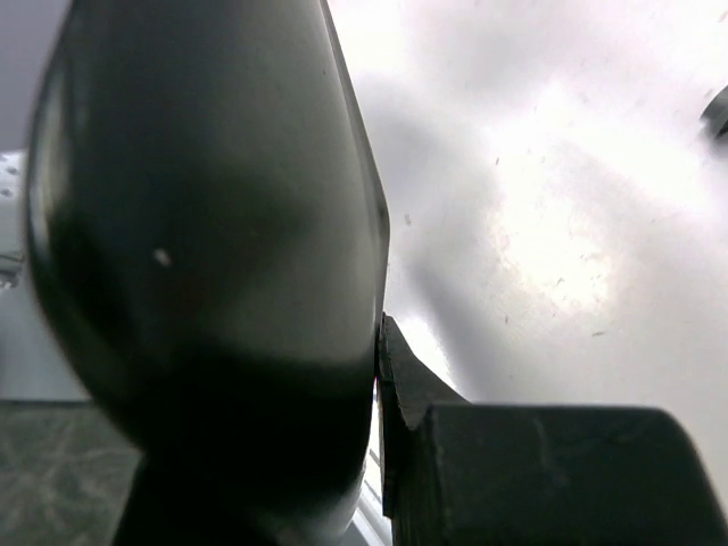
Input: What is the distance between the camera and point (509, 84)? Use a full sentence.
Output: Looking through the camera, point (509, 84) is about 36.4 centimetres away.
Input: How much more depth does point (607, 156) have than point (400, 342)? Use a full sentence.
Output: Measured from the camera, point (607, 156) sits behind point (400, 342) by 19.8 centimetres.
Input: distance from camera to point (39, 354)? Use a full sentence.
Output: Looking through the camera, point (39, 354) is about 52.1 centimetres away.
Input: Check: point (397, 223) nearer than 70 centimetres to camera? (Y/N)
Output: Y
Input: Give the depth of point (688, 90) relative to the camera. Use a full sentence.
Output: The z-distance from the camera to point (688, 90) is 30.5 centimetres.
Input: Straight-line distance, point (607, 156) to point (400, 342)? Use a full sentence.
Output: The estimated distance from point (400, 342) to point (607, 156) is 27.3 centimetres.
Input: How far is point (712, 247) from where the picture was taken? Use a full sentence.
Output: In camera coordinates, point (712, 247) has a depth of 27.4 centimetres.
